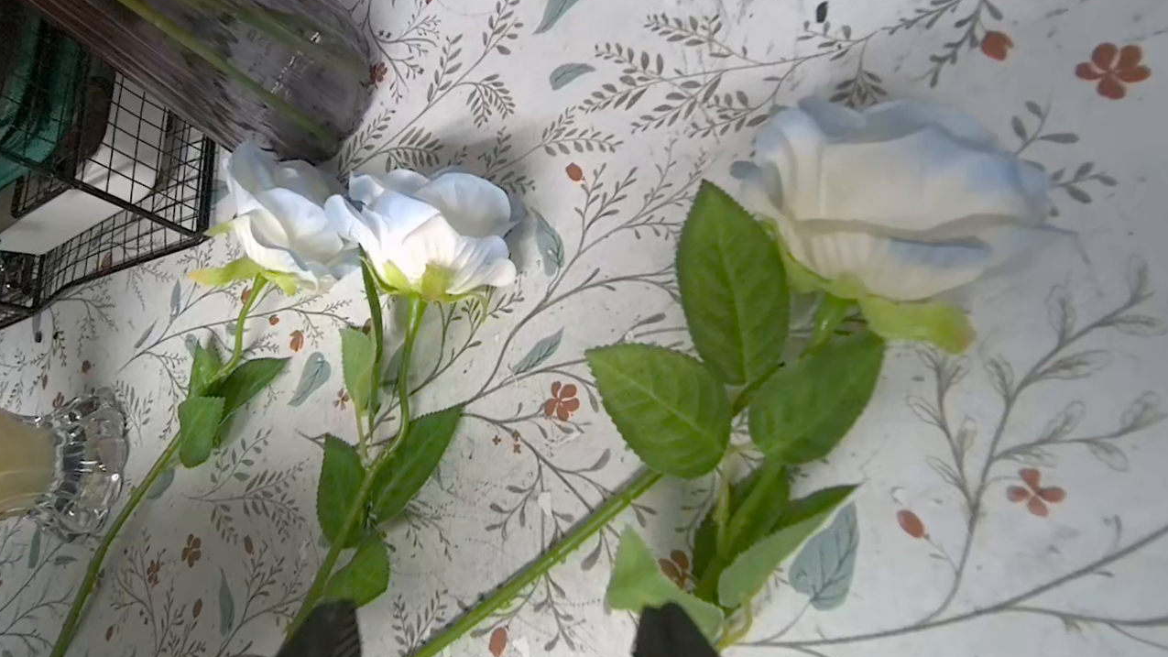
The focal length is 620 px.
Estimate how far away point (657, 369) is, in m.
0.19
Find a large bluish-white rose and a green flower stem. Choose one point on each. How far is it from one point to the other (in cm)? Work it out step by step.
Large bluish-white rose: pixel (428, 227), depth ≈ 25.3 cm
Green flower stem: pixel (616, 506), depth ≈ 23.7 cm
Difference in the image plane ≈ 12.6 cm
Depth difference = 25.3 - 23.7 = 1.6 cm
Distance = √(difference in the image plane² + depth difference²) = √(12.6² + 1.6²) = 12.7 cm
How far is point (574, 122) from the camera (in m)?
0.29
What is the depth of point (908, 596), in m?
0.19
